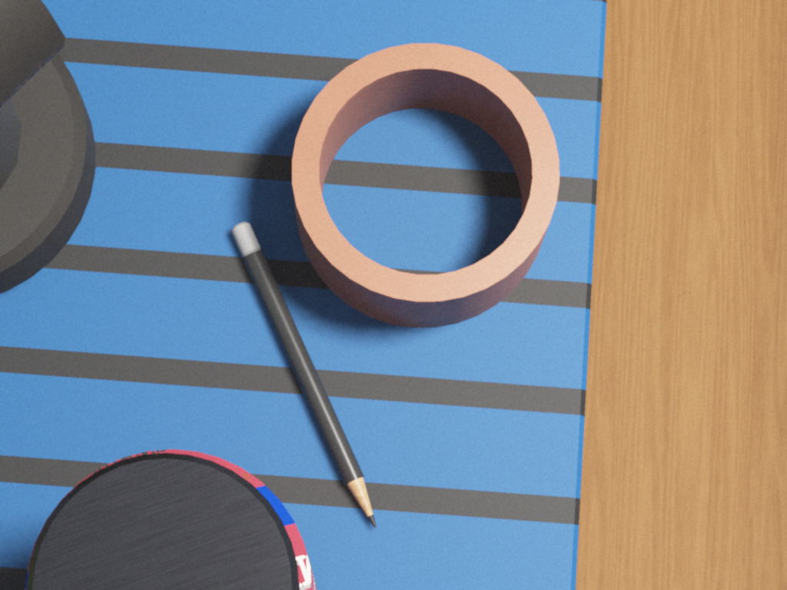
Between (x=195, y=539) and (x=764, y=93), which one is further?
(x=764, y=93)

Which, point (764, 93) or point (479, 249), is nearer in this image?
point (479, 249)

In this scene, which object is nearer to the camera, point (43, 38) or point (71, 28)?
point (43, 38)

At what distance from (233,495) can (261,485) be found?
0.84 inches

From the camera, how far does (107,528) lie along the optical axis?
1.999 feet

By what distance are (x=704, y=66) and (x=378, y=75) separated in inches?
29.11

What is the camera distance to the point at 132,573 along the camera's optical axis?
60.7 centimetres

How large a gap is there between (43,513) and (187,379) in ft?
0.235

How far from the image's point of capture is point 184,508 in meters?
0.611

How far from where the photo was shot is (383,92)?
0.752 meters

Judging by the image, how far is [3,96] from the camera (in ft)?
2.098

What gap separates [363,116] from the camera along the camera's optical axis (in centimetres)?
76.7

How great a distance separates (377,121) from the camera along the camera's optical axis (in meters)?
0.780

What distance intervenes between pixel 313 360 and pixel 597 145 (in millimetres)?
137

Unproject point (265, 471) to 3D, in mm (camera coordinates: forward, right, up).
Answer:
(751, -47, -65)

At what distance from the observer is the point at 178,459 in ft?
2.014

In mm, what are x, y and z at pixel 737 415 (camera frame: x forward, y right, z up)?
(1382, 232, -81)

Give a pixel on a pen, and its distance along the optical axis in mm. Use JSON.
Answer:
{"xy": [302, 365], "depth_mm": 752}
